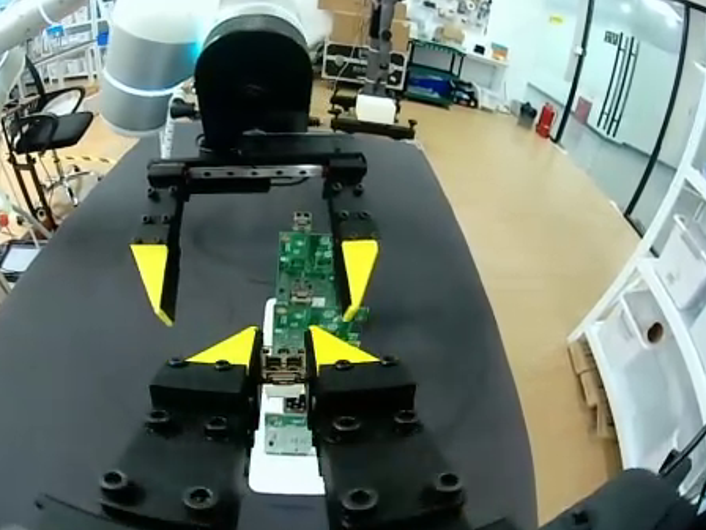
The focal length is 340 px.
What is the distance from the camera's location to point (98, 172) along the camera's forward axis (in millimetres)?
1670

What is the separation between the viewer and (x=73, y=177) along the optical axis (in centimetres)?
145.1

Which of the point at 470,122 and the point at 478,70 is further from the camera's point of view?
the point at 478,70

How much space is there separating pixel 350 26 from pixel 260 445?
3.649m

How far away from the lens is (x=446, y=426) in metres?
0.314

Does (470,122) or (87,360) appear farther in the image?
(470,122)

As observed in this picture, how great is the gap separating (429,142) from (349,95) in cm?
81.5

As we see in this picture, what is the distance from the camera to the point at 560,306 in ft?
5.092

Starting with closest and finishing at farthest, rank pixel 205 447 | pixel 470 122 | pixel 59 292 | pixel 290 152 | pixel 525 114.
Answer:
1. pixel 205 447
2. pixel 290 152
3. pixel 59 292
4. pixel 470 122
5. pixel 525 114

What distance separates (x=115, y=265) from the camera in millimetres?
376

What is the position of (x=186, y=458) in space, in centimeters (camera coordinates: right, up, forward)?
(-3.2, -4.3, 5.6)

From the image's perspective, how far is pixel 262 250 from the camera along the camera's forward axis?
0.454 m

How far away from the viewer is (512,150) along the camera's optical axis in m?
2.963

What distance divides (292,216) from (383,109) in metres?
2.198

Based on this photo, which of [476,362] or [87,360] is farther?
[476,362]

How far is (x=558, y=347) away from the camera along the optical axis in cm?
136.1

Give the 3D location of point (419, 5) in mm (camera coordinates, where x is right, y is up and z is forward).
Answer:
(983, 3086, 3130)

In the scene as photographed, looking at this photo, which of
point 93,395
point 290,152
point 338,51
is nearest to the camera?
point 290,152

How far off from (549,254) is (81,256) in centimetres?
220.8

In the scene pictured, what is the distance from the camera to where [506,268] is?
5.606 ft

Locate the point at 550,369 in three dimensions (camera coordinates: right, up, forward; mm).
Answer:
(907, -504, 1271)

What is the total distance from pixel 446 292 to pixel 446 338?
3.05 inches

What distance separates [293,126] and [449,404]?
1.029 feet
